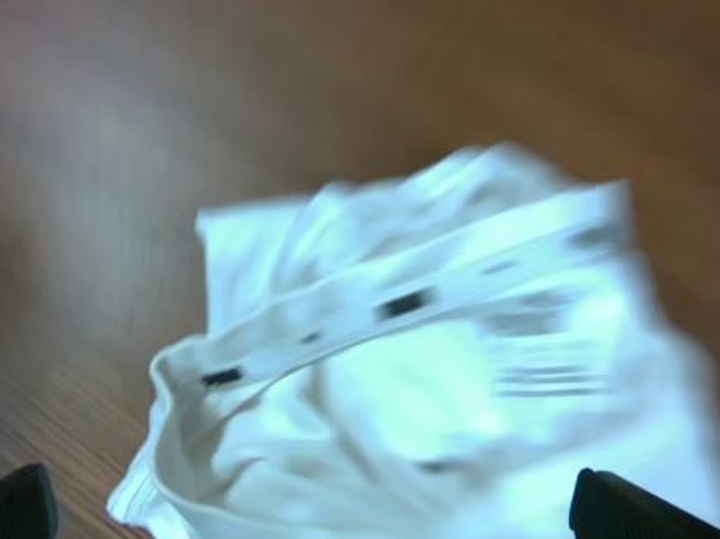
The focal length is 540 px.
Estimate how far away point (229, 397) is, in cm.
20.4
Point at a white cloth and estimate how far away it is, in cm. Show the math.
Location: (438, 362)
Edge pixels: (131, 467), (680, 335)
Size in the image = √((680 − 131)² + (467 − 335)²) = 565 px
True size ≈ 21.5 cm
Distance from the camera = focal length × true size ÷ size in the image = 540 × 21.5 ÷ 565 = 20.5 cm
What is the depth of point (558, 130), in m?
0.222
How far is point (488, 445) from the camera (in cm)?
19.7
